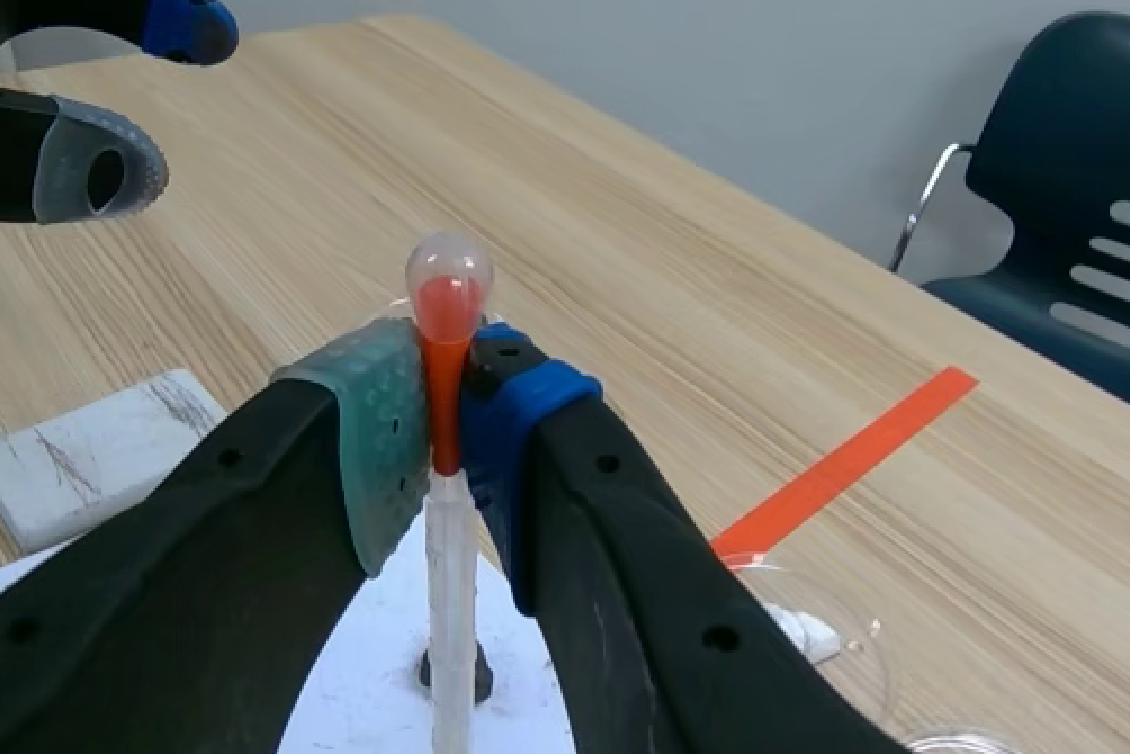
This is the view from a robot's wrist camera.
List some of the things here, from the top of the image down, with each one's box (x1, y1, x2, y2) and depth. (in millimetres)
orange tape strip: [711, 367, 977, 558]; 437 mm
clear petri dish: [725, 558, 894, 725]; 367 mm

